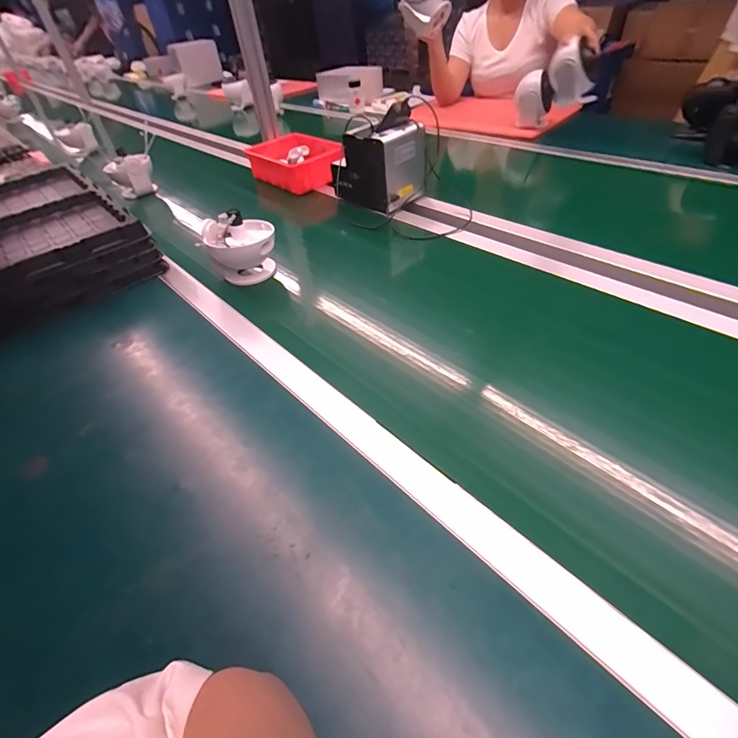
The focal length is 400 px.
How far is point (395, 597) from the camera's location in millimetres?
328

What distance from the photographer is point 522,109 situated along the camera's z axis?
1202 mm

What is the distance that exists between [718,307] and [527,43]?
1.286 meters

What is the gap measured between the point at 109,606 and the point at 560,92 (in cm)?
130.2

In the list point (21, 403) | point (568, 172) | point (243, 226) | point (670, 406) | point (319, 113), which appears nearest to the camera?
point (21, 403)

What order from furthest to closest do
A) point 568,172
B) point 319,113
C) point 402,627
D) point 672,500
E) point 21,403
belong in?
point 319,113, point 568,172, point 21,403, point 672,500, point 402,627

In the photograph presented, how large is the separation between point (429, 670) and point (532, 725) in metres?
0.072

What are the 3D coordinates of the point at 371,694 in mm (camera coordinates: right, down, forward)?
(2, 233, 286)

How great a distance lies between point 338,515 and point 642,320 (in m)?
0.928

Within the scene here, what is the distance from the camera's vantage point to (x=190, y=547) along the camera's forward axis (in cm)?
37.5

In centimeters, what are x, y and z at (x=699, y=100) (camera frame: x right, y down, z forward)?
(83.1, -67.7, 100.5)

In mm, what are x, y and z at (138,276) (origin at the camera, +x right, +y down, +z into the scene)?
(-430, -172, 746)

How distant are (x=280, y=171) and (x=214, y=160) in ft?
1.647

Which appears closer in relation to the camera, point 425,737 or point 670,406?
point 425,737

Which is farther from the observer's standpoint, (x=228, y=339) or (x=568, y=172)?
(x=568, y=172)

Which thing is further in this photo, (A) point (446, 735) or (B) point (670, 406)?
(B) point (670, 406)

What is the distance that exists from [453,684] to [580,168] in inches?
56.79

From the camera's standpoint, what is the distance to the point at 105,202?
84.4 centimetres

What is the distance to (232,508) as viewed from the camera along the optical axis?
1.301ft

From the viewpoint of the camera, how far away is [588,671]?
27.8cm

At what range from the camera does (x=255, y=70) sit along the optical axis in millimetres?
1053

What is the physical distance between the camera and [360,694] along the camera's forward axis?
0.287 metres

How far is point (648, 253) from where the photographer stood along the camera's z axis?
4.258 feet
